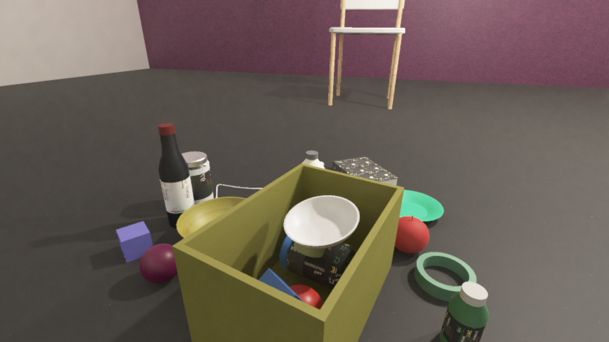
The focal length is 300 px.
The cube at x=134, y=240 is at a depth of 55.8 centimeters.
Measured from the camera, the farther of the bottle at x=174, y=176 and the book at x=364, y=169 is the book.
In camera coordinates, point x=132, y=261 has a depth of 56.7 centimeters.
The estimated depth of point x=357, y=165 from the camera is 94.6 centimeters.
